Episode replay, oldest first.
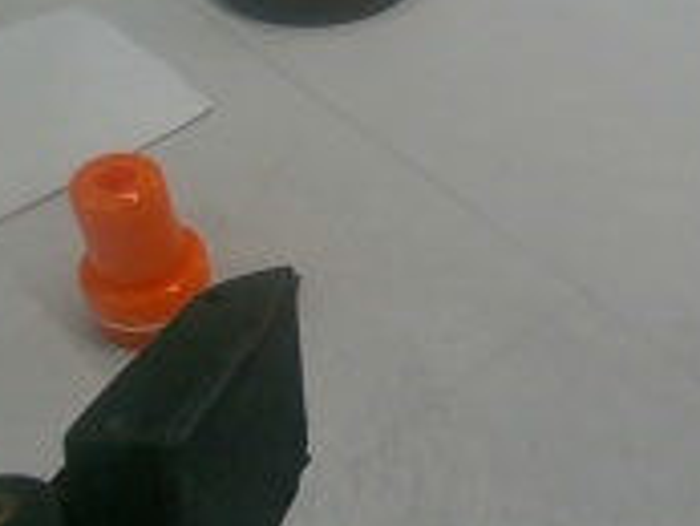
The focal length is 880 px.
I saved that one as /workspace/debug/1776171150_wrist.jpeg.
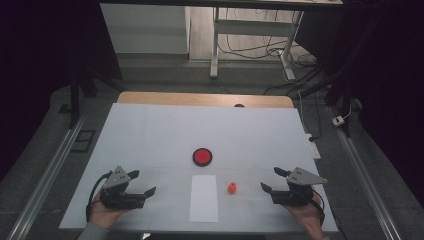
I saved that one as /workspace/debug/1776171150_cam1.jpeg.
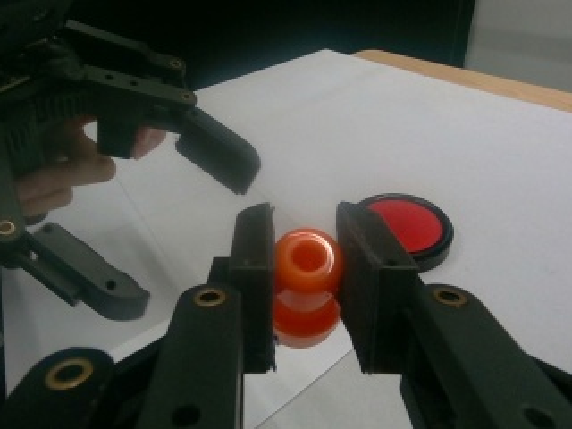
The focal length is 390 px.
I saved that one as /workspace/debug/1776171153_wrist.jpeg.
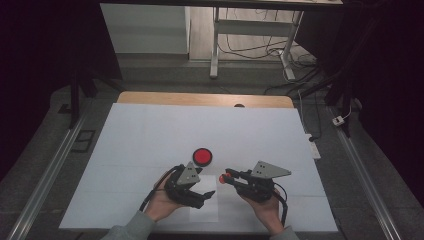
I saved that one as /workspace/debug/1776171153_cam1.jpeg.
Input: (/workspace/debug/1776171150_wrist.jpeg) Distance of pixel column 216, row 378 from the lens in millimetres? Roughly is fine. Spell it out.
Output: seventy-nine millimetres
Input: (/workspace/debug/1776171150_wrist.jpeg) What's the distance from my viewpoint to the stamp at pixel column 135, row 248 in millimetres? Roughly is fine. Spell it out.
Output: one hundred eighty-two millimetres
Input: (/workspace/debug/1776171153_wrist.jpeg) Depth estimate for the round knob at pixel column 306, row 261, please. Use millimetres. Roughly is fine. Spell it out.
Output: eighty-seven millimetres
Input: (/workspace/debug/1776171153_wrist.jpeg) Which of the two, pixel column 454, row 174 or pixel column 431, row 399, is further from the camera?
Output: pixel column 454, row 174
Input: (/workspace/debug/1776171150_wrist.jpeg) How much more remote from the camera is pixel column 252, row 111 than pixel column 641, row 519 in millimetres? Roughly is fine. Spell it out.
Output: ninety-eight millimetres
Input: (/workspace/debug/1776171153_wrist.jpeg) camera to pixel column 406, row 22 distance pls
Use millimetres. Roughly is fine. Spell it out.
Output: one thousand ninety-one millimetres
